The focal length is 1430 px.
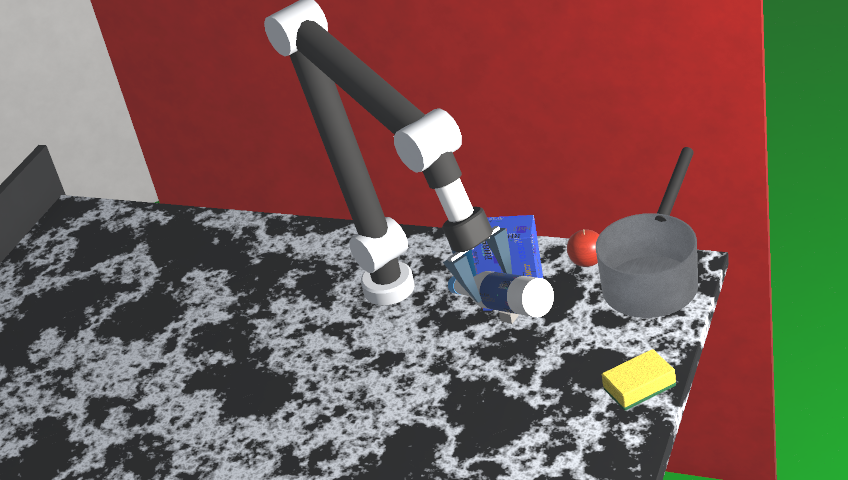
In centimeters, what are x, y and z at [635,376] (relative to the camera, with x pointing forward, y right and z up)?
(224.8, 33.3, -21.5)

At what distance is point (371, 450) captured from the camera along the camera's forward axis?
2.264 metres

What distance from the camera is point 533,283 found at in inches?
85.28

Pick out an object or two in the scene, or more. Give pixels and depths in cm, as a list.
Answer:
- sponge (638, 379): 224.1 cm
- bottle (510, 293): 218.3 cm

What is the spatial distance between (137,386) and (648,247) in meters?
0.928

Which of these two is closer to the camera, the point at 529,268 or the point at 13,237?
the point at 529,268

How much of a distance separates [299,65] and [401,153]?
0.921 feet

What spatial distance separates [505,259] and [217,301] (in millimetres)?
640

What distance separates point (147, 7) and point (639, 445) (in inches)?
59.49

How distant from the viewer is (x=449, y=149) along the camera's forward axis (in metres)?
2.177

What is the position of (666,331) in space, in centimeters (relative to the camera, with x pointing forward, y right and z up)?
(237.1, 40.3, -15.2)

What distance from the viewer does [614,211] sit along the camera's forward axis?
2.958 metres

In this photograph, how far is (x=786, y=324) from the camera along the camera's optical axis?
3.724 m

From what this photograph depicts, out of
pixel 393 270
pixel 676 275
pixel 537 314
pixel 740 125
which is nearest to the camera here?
pixel 537 314

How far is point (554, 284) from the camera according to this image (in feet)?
8.259

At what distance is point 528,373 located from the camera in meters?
2.345

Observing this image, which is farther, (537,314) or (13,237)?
(13,237)

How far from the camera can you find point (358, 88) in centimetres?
223.4
